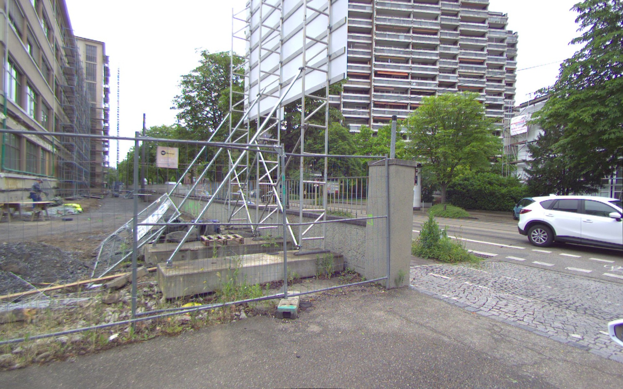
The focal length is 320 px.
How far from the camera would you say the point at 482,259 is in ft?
26.6

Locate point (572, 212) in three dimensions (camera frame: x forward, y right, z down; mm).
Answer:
(9840, 7974, 470)

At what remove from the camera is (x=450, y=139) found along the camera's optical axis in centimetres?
2633

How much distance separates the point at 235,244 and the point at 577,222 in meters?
10.1

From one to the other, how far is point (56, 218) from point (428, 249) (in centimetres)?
1557

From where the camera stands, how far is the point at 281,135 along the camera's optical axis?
1565 cm

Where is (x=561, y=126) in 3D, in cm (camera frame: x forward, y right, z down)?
(2102, 1627, -447)

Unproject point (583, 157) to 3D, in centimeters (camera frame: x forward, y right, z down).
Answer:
(2024, 1710, -239)

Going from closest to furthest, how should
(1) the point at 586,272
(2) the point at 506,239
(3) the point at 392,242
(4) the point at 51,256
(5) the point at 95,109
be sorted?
(3) the point at 392,242
(4) the point at 51,256
(1) the point at 586,272
(2) the point at 506,239
(5) the point at 95,109

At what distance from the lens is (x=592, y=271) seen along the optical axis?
7.25 metres

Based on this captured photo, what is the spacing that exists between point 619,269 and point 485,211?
20372 mm

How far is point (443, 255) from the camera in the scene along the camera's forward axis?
311 inches

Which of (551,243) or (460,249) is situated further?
(551,243)

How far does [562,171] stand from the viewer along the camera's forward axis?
22617 mm

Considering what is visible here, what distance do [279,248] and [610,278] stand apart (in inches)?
282

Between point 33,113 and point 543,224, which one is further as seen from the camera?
point 33,113

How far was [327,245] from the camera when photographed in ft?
20.9

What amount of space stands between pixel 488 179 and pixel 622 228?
2414cm

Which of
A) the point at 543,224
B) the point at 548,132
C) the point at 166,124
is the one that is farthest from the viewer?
the point at 166,124

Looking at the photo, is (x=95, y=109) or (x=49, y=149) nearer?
(x=49, y=149)

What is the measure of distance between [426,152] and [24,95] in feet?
105

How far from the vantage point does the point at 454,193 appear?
3123 centimetres

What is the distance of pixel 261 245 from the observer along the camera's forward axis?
708 cm
